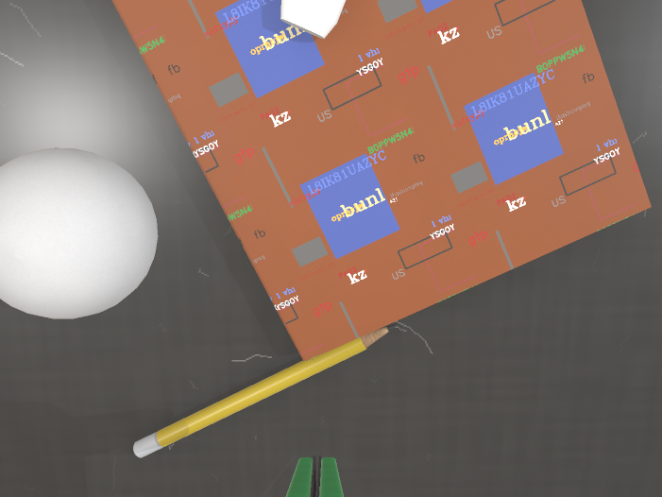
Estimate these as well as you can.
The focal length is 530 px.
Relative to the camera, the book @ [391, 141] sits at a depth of 18.9 centimeters.
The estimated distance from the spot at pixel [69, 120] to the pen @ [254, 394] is 12.7 centimeters.
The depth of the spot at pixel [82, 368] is 22.0 centimeters.
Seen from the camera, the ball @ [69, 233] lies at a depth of 15.3 centimeters.
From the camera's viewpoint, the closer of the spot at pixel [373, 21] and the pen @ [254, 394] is the spot at pixel [373, 21].
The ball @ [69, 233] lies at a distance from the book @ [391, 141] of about 10.9 centimeters.
